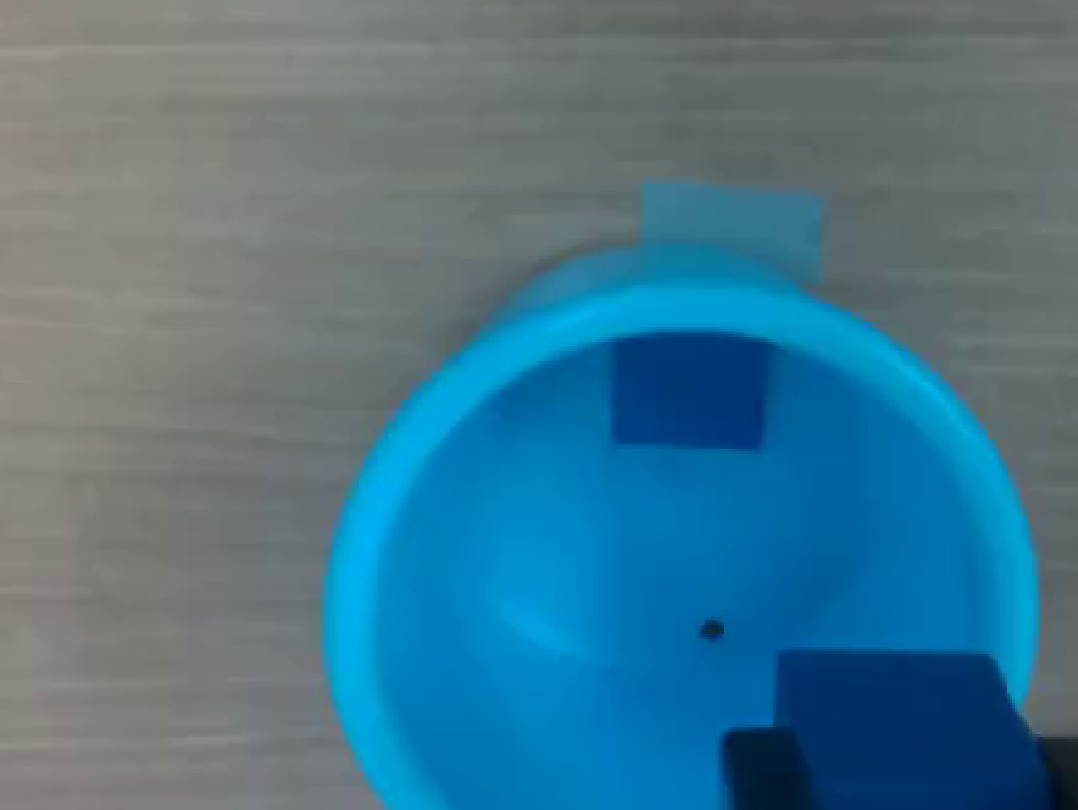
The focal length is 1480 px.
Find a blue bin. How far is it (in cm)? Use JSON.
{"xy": [586, 540], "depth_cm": 28.1}
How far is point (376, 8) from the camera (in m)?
0.26
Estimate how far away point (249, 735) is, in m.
0.29
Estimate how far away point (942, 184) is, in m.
0.27
